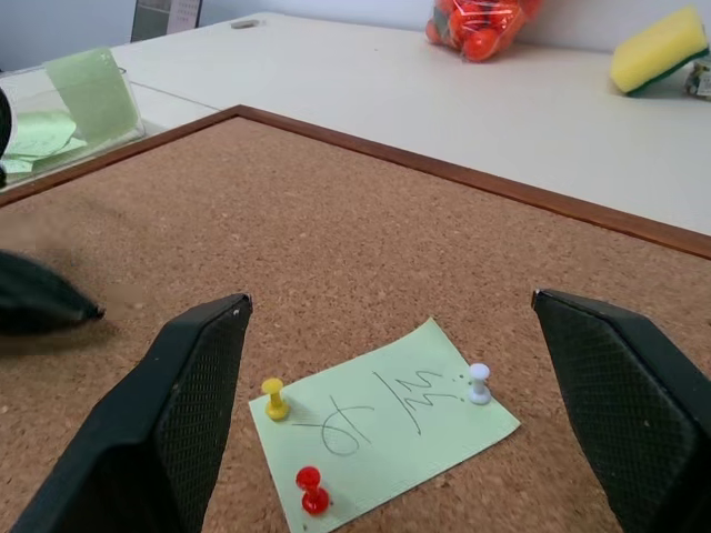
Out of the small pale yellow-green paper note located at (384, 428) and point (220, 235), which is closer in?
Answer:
the small pale yellow-green paper note located at (384, 428)
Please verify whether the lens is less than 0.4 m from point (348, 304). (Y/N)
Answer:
Y
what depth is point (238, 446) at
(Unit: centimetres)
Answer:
around 13.6 cm
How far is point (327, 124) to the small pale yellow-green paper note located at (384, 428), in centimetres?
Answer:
around 28.5 cm
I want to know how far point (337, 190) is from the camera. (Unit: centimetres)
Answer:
around 26.2 cm
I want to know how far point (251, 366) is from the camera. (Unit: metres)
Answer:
around 0.161 m
